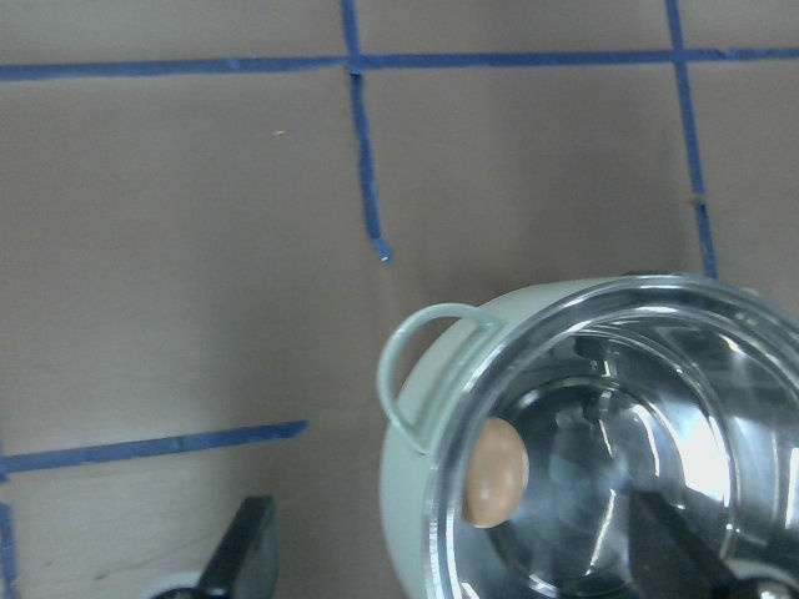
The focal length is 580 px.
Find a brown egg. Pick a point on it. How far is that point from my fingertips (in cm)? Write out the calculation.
Where the fingertips would meet: at (447, 508), depth ≈ 16.0 cm
Brown egg: at (497, 468), depth ≈ 32.8 cm
Ahead = object depth - fingertip depth = 32.8 - 16.0 = 16.8 cm
Right of the fingertips ≈ 4.1 cm
Down from the fingertips ≈ 3.8 cm
Distance = √(ahead² + right² + down²) = √(16.8² + 4.1² + 3.8²) = 17.7 cm
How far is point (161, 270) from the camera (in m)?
0.389
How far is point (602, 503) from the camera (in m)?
0.382
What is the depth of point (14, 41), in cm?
37.1
